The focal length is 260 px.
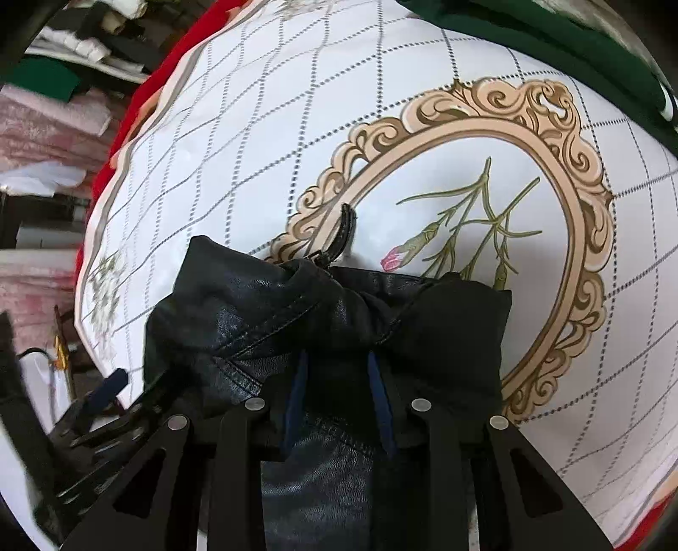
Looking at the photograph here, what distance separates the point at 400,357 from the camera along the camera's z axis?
0.310 ft

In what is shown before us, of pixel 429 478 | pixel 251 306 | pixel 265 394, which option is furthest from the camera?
pixel 251 306

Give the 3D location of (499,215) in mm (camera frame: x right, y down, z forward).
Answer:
(73, -33, 100)

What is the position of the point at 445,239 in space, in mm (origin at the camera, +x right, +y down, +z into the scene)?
(48, -22, 110)

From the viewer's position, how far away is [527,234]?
9.5cm

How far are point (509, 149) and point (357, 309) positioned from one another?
0.11 metres

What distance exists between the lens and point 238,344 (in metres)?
0.10

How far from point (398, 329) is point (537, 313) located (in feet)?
0.22

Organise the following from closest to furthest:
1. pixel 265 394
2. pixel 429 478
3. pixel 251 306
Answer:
pixel 429 478, pixel 265 394, pixel 251 306

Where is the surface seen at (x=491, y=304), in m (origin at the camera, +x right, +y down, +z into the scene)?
(0.059, 0.007, 0.088)

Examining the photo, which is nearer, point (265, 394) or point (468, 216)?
point (265, 394)

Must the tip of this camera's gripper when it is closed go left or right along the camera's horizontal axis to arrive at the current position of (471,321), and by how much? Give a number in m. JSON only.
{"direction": "right", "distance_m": 0.048}

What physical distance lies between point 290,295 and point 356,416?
2.20 inches

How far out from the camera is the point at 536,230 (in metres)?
0.09

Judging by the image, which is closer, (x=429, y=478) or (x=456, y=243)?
(x=429, y=478)

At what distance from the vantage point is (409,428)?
6.1cm

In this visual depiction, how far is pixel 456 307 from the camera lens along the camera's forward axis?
90 mm

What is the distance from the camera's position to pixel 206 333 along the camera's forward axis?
0.11 meters

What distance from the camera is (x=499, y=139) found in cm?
9.8

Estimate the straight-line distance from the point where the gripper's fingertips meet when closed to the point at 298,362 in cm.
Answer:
3.9

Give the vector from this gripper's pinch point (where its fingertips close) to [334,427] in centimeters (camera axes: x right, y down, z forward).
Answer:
(-0.3, 2.2, -3.3)

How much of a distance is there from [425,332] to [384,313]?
0.059 feet

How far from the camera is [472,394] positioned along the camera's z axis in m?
0.09

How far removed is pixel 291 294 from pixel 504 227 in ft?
0.32

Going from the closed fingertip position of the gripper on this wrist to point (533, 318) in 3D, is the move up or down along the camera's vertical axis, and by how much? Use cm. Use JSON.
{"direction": "up", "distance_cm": 2.2}
